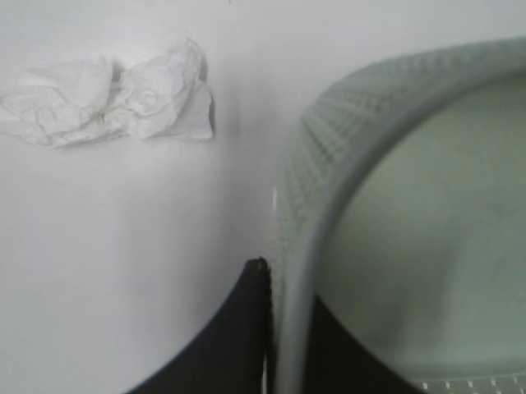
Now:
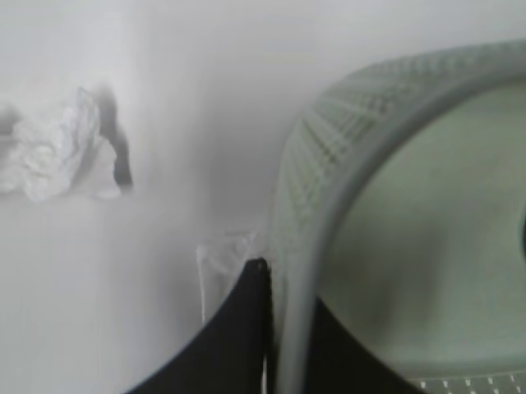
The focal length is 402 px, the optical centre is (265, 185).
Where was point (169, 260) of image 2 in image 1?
[244, 210]
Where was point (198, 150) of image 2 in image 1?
[276, 106]
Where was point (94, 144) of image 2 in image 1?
[195, 87]
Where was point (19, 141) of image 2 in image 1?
[122, 88]
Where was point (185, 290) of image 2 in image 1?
[256, 239]
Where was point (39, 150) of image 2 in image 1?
[143, 93]
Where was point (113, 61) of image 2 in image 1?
[207, 20]
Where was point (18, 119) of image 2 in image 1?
[122, 69]
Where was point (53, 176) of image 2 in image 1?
[158, 115]
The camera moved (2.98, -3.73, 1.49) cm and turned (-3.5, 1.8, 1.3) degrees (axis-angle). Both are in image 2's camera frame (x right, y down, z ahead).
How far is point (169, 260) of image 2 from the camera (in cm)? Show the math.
Same point in image 1: (244, 210)
Lens distortion: small
With the camera's turn undone = (244, 210) rotated by (3.5, -1.8, -1.3) degrees = (232, 186)
Shift in y = 186 - 260 = -74 px
Pixels from centre = 186 - 185 = 1 px
Depth = (focal length × move down - pixels from centre × move ahead) / shift = (402 × (-3.73) - 1 × 1.49) / (-74) = (-1499.46 - 1.49) / (-74) = -1500.95 / (-74) = 20.3 cm
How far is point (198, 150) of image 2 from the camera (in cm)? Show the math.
Same point in image 1: (276, 106)
Lens distortion: small
With the camera's turn undone = (276, 106) rotated by (3.5, -1.8, -1.3) degrees = (261, 80)
Shift in y = 80 - 150 = -70 px
Pixels from centre = 80 - 185 = -105 px
Depth = (focal length × move down - pixels from centre × move ahead) / shift = (402 × (-3.73) - (-105) × 1.49) / (-70) = (-1499.46 - (-156.45)) / (-70) = -1343.01 / (-70) = 19.2 cm
